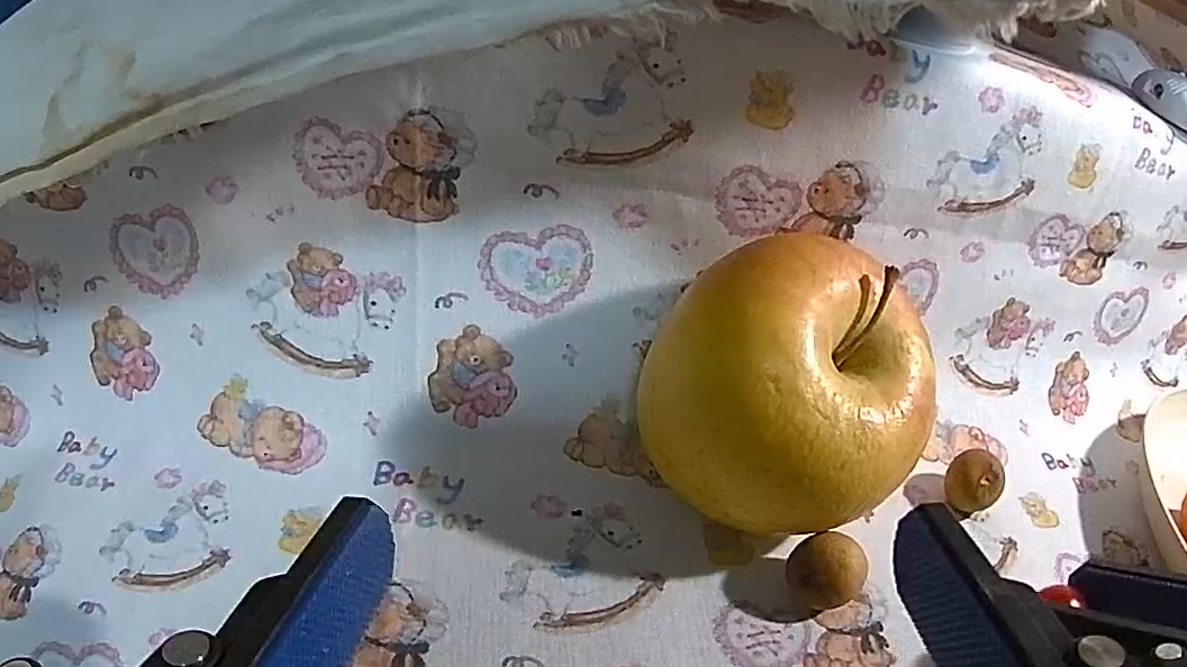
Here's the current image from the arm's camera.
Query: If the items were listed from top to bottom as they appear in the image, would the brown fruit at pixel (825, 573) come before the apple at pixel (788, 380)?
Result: no
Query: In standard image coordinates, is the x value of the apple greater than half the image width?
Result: yes
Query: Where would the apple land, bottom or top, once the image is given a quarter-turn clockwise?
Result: bottom
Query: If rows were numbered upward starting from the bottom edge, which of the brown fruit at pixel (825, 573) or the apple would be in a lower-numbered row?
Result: the brown fruit
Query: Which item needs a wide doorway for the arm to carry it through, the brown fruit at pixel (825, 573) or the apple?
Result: the apple
